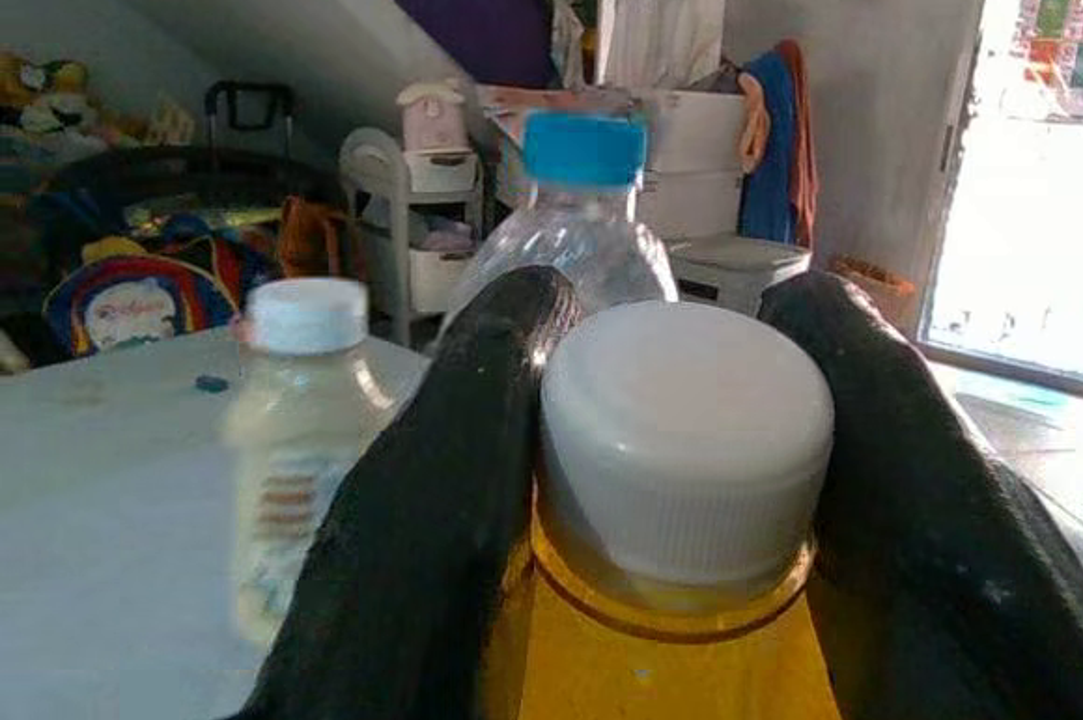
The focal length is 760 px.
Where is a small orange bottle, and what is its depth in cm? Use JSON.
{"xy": [654, 612], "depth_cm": 6.7}
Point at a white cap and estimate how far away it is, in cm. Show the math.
Position in the image: (691, 416)
Endpoints: (545, 425), (826, 464)
Span in the image = √((826 − 545)² + (464 − 425)²) = 284 px
Physical span ≈ 2.5 cm
Depth = focal length × physical span / span in the image = 760 × 2.5 / 284 = 6.7 cm
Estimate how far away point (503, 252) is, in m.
0.190
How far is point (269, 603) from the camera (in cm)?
27.8
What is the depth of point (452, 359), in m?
0.072
